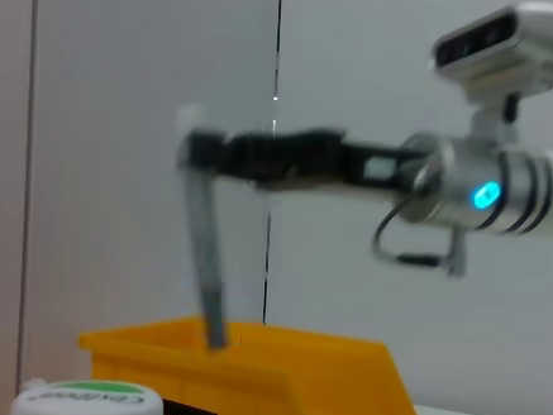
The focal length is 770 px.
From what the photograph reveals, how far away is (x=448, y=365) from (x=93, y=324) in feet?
1.387

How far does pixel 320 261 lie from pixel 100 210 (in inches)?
13.23

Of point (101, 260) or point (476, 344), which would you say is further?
point (476, 344)

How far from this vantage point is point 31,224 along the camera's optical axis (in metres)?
0.644

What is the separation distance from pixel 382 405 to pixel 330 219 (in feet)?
1.320

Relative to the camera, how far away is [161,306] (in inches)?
31.45

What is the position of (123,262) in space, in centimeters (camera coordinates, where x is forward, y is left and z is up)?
(74.5, 14.7, -5.3)

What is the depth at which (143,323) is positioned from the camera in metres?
0.775

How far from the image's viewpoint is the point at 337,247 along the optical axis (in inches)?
37.58

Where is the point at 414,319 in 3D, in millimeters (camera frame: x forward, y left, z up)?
(916, -165, -134)

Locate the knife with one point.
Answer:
(205,266)

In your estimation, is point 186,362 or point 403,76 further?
point 403,76

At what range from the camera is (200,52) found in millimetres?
845

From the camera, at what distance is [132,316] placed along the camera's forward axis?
2.490ft

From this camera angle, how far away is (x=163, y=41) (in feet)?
2.588

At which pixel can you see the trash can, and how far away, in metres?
(303, 411), 0.457 metres

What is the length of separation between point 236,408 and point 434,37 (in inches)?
22.71

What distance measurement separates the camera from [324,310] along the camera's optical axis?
0.960m

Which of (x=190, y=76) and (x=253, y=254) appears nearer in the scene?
(x=190, y=76)
